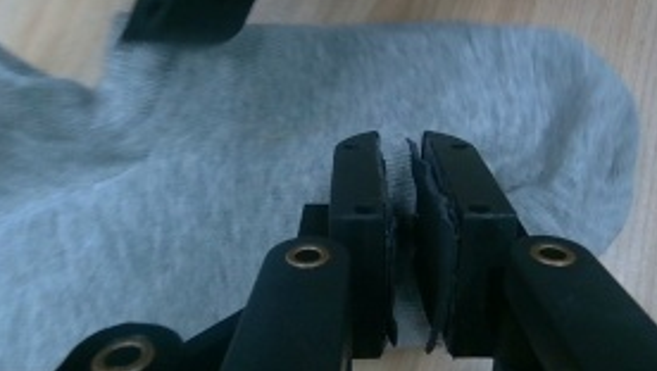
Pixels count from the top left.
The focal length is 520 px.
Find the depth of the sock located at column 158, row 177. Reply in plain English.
Along the camera's viewing axis, the sock located at column 158, row 177 is 12.2 cm out.
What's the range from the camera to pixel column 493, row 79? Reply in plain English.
The z-distance from the camera to pixel column 493, row 79 is 12.3 cm.
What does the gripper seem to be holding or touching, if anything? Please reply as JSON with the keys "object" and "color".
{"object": "sock", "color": "grey"}
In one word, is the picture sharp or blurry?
Blurry
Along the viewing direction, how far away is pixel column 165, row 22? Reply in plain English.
From the lens, pixel column 165, row 22 is about 11.5 cm away.
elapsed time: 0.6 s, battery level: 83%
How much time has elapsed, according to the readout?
0.6 seconds
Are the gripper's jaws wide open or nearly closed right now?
Nearly closed
